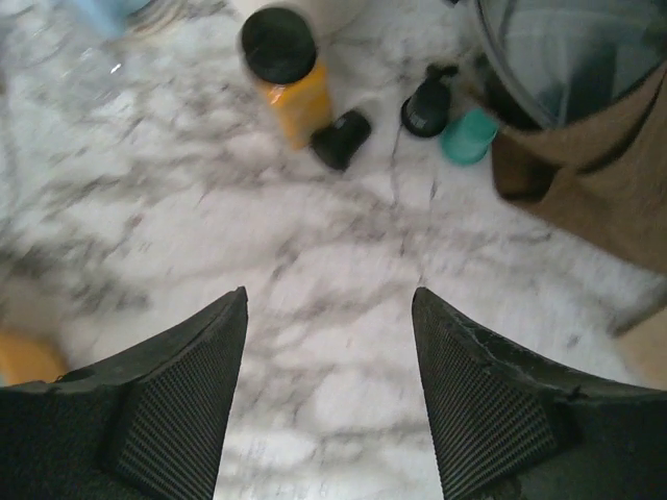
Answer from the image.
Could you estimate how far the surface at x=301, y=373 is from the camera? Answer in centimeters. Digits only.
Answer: 30.4
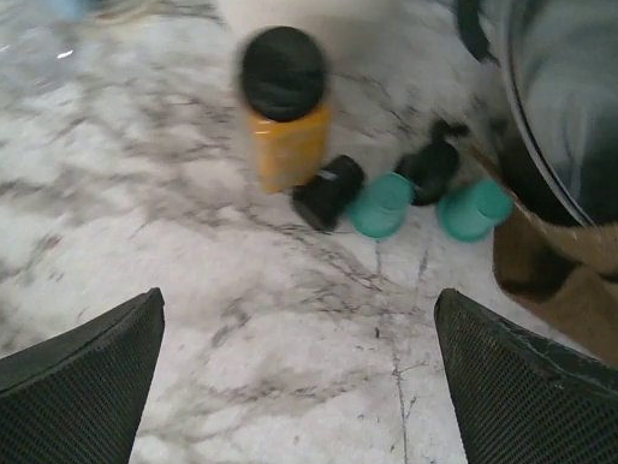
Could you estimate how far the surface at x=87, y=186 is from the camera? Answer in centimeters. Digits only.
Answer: 30.5
